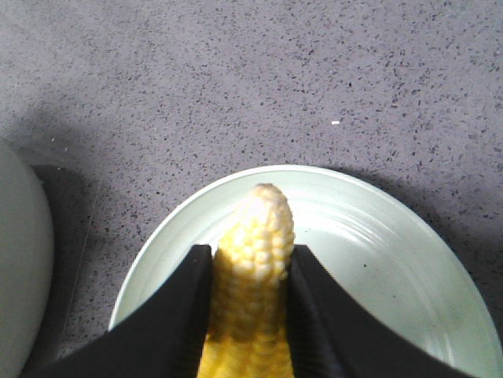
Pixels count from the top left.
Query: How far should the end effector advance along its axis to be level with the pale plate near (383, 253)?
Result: approx. 6.0 centimetres
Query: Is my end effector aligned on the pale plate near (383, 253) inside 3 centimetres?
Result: no
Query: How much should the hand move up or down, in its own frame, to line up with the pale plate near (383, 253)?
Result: 3.1 centimetres down
